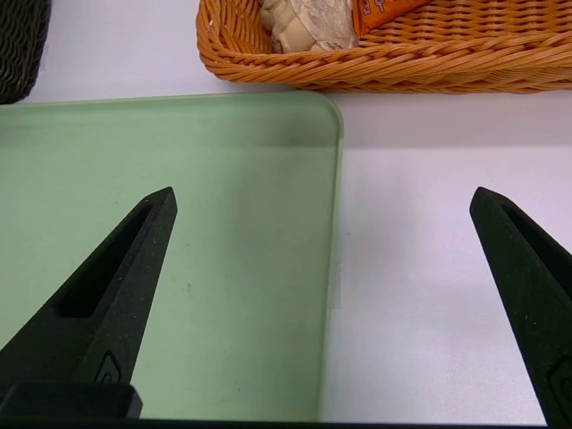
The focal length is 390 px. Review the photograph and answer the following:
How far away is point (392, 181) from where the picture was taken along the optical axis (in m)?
0.285

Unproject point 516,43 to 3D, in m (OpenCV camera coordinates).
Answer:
(0.116, -0.086, 0.195)

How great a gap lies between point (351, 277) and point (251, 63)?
0.154 metres

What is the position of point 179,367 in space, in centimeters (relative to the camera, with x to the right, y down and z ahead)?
(-7.7, 11.1, 27.8)

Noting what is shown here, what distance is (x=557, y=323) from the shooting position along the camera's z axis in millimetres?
81

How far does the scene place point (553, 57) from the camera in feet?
0.630

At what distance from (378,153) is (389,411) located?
0.586ft

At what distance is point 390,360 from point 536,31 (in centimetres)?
25.4

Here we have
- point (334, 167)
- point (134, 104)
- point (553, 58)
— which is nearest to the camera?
point (553, 58)

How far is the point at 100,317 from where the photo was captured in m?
0.076

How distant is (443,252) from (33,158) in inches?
14.63

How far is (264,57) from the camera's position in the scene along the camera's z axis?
0.227m

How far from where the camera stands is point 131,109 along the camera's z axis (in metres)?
0.358

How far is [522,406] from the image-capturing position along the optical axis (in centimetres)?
22.6

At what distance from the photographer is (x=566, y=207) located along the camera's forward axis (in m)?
0.253

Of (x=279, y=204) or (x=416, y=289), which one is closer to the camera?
(x=416, y=289)

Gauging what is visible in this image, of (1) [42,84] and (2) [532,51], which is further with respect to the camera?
(1) [42,84]

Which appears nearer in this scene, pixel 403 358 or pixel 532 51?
pixel 532 51

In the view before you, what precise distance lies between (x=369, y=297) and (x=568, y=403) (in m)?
0.188

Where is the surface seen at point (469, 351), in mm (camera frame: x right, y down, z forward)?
(115, 86, 241)

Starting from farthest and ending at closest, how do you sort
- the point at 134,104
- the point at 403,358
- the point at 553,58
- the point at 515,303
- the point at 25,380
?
the point at 134,104 > the point at 403,358 > the point at 553,58 > the point at 515,303 > the point at 25,380

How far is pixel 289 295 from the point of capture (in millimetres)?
275

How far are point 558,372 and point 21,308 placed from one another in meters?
0.372
